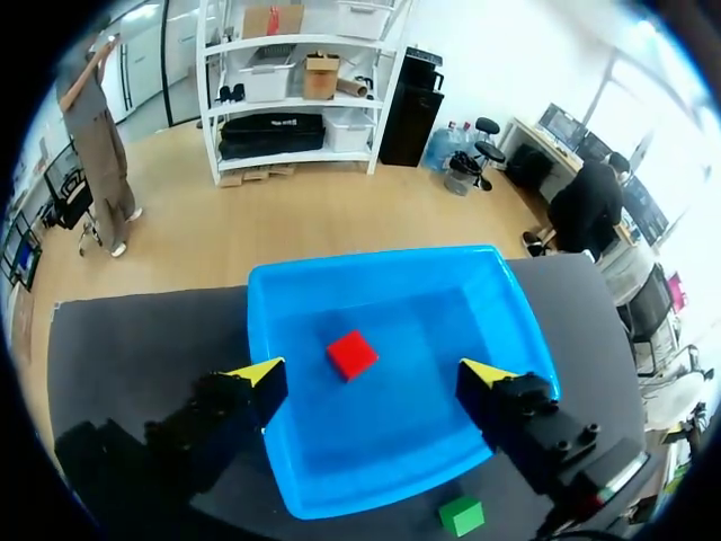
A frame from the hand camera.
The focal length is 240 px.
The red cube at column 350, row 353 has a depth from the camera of 0.171 m.
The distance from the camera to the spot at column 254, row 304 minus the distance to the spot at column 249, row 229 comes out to -0.999 m.
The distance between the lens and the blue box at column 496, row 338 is 0.215 m.
